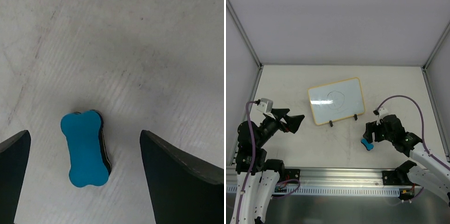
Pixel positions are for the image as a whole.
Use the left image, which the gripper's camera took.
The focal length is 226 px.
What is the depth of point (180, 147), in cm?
21.4
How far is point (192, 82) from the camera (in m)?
0.22
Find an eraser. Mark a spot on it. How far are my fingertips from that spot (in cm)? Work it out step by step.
Where the fingertips would meet: pixel (83, 137), depth: about 14.9 cm
Eraser: pixel (85, 148), depth: about 21.5 cm
Forward = object depth - fingertip depth = 21.5 - 14.9 = 6.6 cm
Right of the fingertips: about 0.1 cm
Down from the fingertips: about 1.9 cm
Distance = sqrt(forward^2 + right^2 + down^2) = sqrt(6.6^2 + 0.1^2 + 1.9^2) = 6.9 cm
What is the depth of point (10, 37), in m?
0.25
